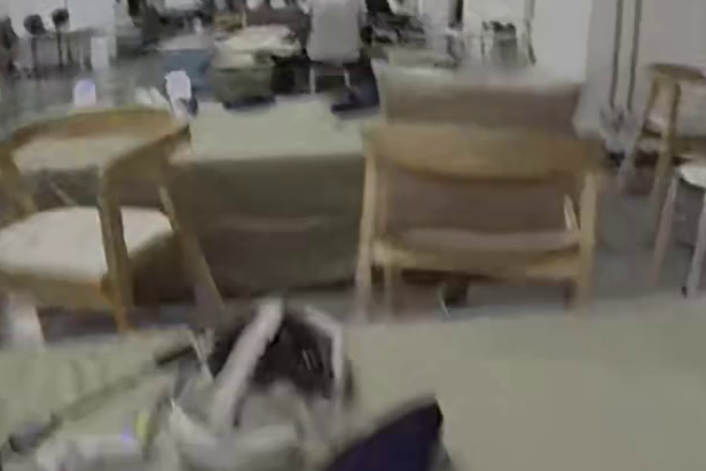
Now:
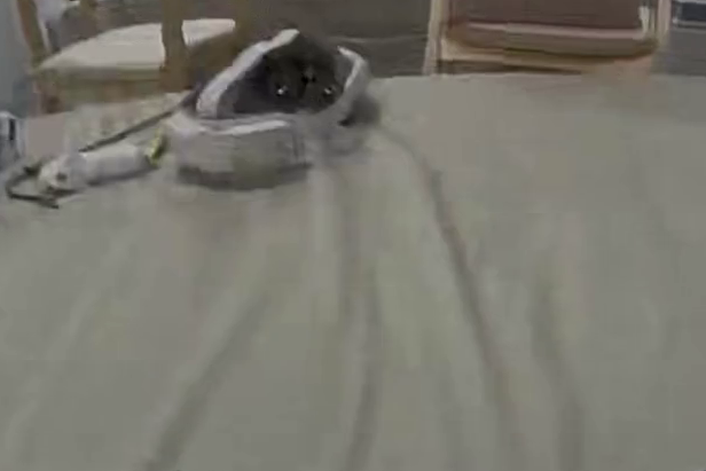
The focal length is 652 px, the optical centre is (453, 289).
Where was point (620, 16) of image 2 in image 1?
[548, 223]
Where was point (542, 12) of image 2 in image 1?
[476, 222]
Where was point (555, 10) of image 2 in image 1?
[488, 221]
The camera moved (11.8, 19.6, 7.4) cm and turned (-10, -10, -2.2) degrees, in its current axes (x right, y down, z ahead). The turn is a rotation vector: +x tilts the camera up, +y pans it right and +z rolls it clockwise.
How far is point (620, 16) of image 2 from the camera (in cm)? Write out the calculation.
Same point in image 1: (548, 223)
Lens distortion: too large to triangulate
Depth ≈ 128.0 cm
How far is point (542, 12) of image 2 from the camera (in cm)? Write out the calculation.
Same point in image 1: (476, 222)
Lens distortion: too large to triangulate
Depth ≈ 128.1 cm
